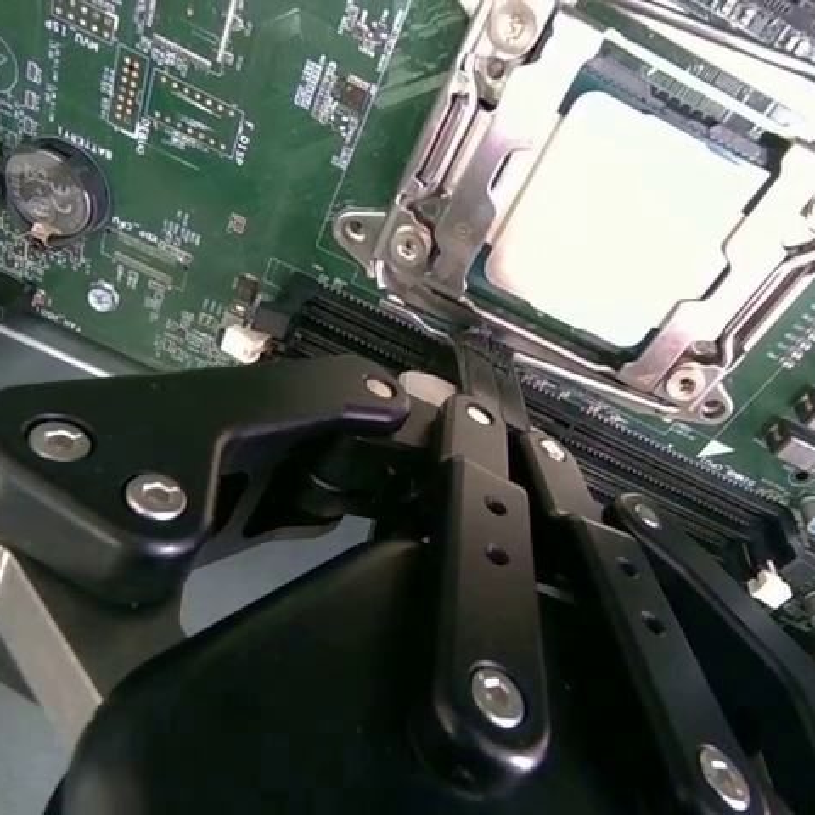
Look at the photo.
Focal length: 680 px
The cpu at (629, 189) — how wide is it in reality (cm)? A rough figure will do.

4 cm

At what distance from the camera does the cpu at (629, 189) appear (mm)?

128 mm

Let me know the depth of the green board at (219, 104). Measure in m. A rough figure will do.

0.14 m

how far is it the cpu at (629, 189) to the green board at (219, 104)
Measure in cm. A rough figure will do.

9 cm

